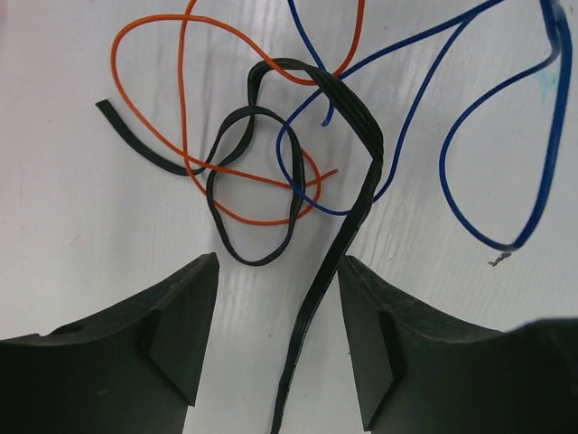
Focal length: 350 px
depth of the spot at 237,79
The spot at 237,79 lies at roughly 16.0 cm from the camera.
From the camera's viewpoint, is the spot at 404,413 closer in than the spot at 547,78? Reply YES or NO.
YES.
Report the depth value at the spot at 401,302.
Looking through the camera, the spot at 401,302 is about 9.1 cm away.
